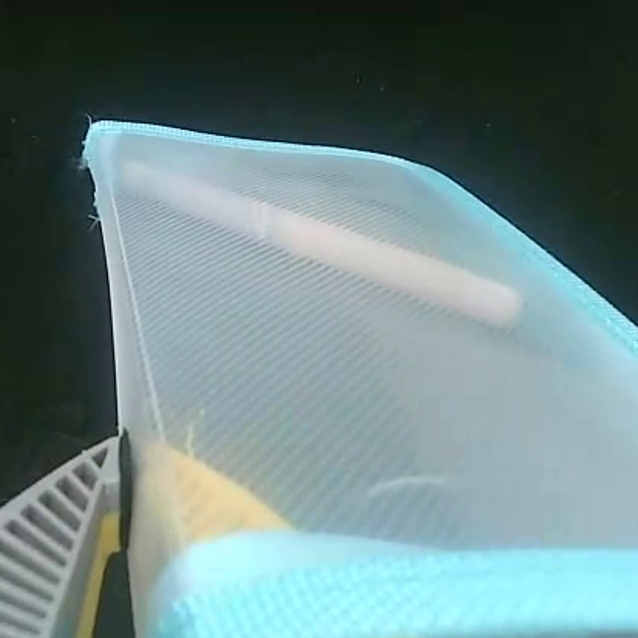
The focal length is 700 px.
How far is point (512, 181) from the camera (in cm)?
30.4
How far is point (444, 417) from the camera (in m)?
0.211
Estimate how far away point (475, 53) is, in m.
0.320
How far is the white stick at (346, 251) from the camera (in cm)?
25.9
